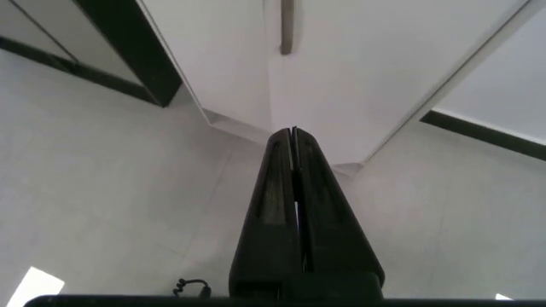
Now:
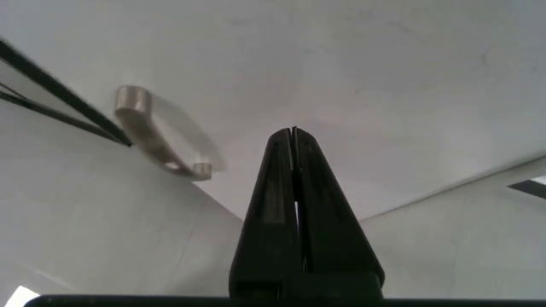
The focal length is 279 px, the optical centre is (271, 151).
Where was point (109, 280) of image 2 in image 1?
[149, 217]
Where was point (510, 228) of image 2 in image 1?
[490, 180]
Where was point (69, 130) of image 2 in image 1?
[110, 94]
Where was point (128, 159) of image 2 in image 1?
[163, 119]
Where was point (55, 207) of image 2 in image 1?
[99, 159]
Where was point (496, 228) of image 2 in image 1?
[478, 180]
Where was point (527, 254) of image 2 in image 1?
[503, 201]
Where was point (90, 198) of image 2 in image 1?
[130, 151]
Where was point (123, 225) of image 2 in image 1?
[160, 174]
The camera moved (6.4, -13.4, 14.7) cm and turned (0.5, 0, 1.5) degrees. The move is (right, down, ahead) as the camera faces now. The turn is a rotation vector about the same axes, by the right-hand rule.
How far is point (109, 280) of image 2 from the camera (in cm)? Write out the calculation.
Same point in image 1: (149, 217)
Lens distortion: small
With the camera's turn undone = (149, 217) rotated by (-0.5, 0, -1.5) degrees = (151, 223)
Shift in y = 223 - 280 = -57 px
Pixels from centre = 223 - 151 = 72 px
Depth = (focal length × move down - pixels from centre × move ahead) / shift = (279 × (-13.4) - 72 × 14.7) / (-57) = (-3738.6 - 1058.4) / (-57) = -4797 / (-57) = 84.2 cm
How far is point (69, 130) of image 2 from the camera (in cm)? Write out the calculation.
Same point in image 1: (110, 94)
Lens distortion: small
With the camera's turn undone = (110, 94) rotated by (-0.5, 0, -1.5) degrees = (109, 101)
Shift in x = 109 - 69 = 40 px
Pixels from centre = 109 - 271 = -162 px
Depth = (focal length × move right - pixels from centre × move ahead) / shift = (279 × 6.4 - (-162) × 14.7) / 40 = (1785.6 - (-2381.4)) / 40 = 4167 / 40 = 104.2 cm
